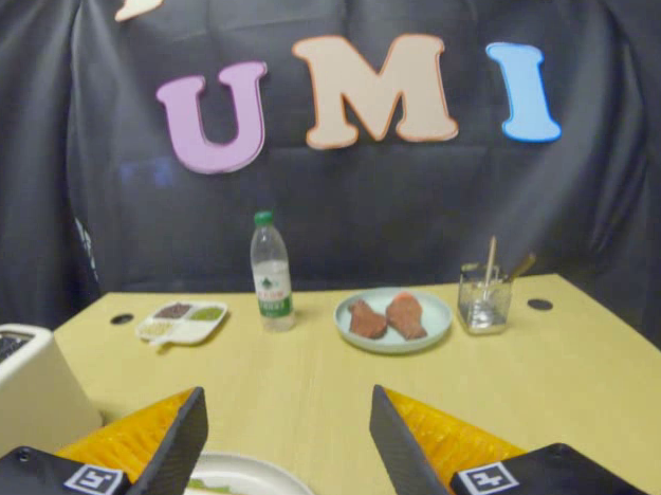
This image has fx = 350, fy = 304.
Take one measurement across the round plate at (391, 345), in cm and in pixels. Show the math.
Real size ~ 21.5 cm
Edge pixels: (334, 321), (451, 321)
Apparent size = 451 - 334 = 117 px
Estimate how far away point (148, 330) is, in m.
0.632
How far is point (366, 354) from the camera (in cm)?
54.0
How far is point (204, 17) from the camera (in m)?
0.698
